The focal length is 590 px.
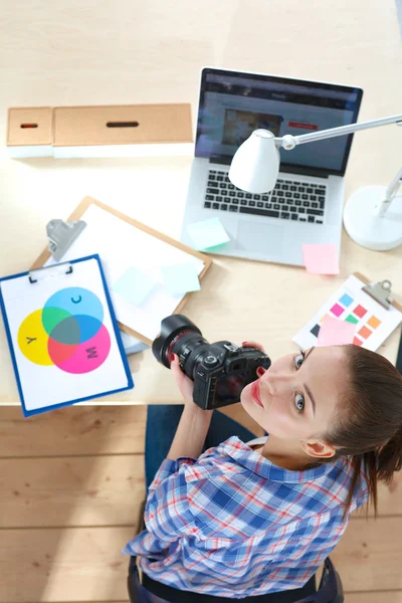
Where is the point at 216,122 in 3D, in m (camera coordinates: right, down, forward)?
(0.03, -0.38, 1.27)

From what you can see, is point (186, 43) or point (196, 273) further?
point (186, 43)

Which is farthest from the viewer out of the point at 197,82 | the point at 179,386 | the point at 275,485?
the point at 197,82

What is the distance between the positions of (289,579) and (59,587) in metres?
0.82

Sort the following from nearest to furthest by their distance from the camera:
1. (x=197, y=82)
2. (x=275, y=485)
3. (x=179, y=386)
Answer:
(x=275, y=485)
(x=179, y=386)
(x=197, y=82)

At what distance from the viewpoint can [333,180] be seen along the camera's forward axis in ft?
4.45

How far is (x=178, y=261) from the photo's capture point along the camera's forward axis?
1.26m

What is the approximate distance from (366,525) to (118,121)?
1312 mm

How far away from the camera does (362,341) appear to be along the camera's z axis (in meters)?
1.21

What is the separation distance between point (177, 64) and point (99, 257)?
56 cm

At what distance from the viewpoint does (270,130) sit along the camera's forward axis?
4.24 feet

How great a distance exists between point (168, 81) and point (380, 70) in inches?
21.0

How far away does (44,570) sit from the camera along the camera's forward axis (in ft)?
5.39

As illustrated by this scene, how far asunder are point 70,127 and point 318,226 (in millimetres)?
600

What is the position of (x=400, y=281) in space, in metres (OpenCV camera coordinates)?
(0.43, -0.04, 1.28)

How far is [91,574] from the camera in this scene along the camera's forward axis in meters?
1.64

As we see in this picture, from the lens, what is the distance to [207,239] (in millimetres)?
1285

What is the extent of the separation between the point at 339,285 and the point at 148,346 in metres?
0.43

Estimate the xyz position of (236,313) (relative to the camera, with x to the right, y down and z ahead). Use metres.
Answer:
(0.07, 0.02, 1.24)

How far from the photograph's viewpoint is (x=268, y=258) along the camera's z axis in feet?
4.21

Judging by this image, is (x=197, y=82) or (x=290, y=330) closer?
(x=290, y=330)

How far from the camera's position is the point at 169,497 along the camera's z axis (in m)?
1.02

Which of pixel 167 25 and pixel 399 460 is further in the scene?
pixel 167 25
